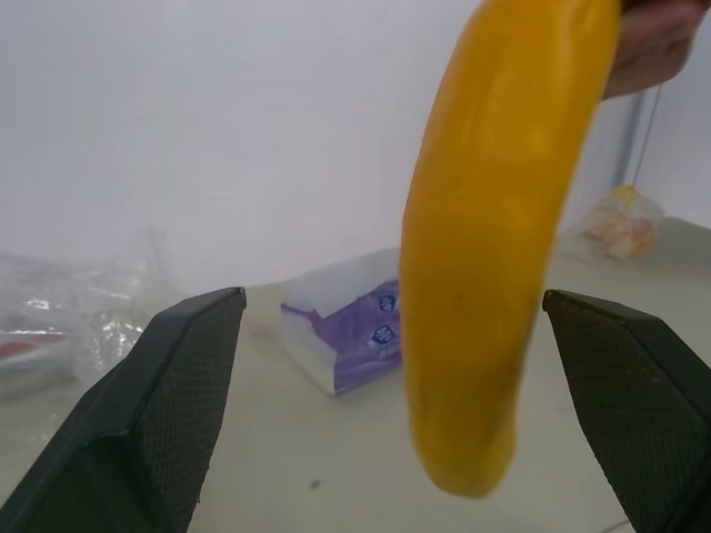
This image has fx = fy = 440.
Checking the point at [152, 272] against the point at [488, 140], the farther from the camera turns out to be the point at [152, 272].
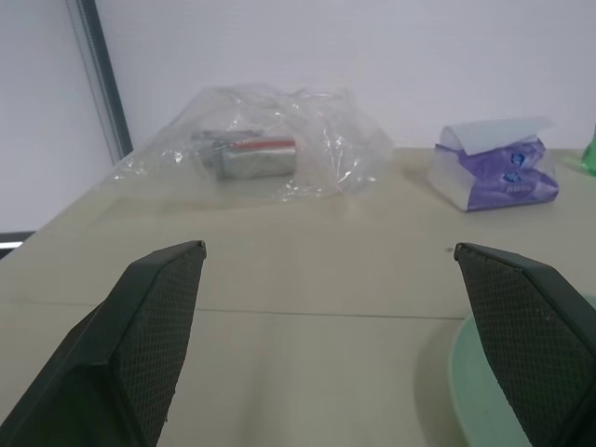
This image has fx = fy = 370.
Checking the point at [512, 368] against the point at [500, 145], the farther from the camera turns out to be the point at [500, 145].
